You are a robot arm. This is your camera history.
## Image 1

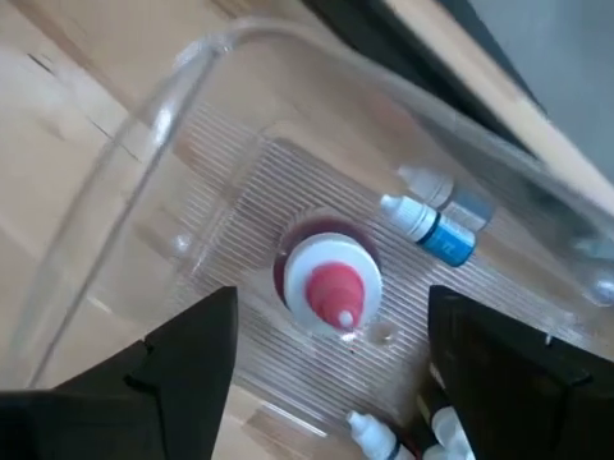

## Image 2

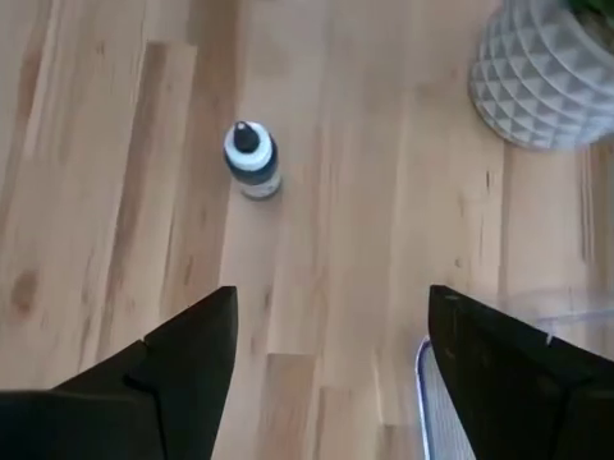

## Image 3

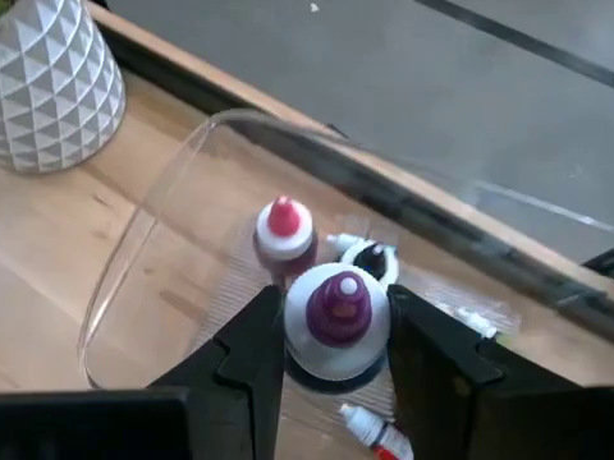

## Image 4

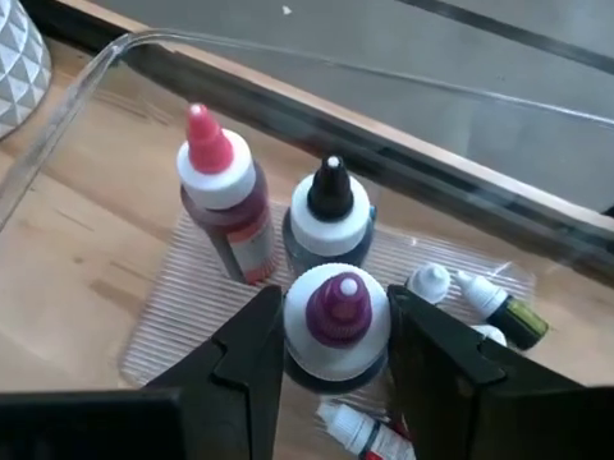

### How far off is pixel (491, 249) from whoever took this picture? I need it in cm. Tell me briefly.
From the lens, pixel (491, 249) is about 24.0 centimetres away.

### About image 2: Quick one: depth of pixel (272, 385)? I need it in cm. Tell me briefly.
Pixel (272, 385) appears at a camera distance of 31.6 centimetres.

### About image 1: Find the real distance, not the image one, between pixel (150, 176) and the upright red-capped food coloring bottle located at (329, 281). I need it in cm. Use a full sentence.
Measured in 3D, the distance from pixel (150, 176) to the upright red-capped food coloring bottle located at (329, 281) is 13.6 centimetres.

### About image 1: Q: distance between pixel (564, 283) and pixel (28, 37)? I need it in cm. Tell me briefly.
As the crow flies, pixel (564, 283) to pixel (28, 37) is 29.6 centimetres.

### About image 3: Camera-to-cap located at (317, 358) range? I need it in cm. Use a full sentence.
The cap located at (317, 358) has a depth from the camera of 9.7 centimetres.

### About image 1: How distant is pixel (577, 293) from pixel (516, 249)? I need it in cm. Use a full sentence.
The actual distance between pixel (516, 249) and pixel (577, 293) is close to 4.1 centimetres.

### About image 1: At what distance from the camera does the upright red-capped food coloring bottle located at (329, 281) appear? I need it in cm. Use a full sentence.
The distance between the lens and the upright red-capped food coloring bottle located at (329, 281) is 10.5 centimetres.

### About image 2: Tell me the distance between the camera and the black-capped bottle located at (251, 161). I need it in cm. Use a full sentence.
The z-distance from the camera to the black-capped bottle located at (251, 161) is 24.7 centimetres.

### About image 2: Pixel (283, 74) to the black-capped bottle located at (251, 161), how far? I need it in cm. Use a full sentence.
The straight-line distance between pixel (283, 74) and the black-capped bottle located at (251, 161) is 14.0 centimetres.

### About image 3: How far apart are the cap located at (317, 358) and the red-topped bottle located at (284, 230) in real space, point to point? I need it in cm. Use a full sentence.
The cap located at (317, 358) and the red-topped bottle located at (284, 230) are 10.1 centimetres apart.

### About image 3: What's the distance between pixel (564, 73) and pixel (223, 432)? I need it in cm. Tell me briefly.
Between pixel (564, 73) and pixel (223, 432), the distance is 180.3 centimetres.

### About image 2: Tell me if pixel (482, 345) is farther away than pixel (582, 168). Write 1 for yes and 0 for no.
0

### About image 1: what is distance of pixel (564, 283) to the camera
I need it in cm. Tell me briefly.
The camera is separated from pixel (564, 283) by 21.8 centimetres.

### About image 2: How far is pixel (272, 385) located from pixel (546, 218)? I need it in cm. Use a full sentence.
Taking depth into account, pixel (272, 385) and pixel (546, 218) are 25.8 centimetres apart.

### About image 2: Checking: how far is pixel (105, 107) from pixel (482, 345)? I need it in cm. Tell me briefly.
The estimated distance from pixel (482, 345) to pixel (105, 107) is 35.6 centimetres.

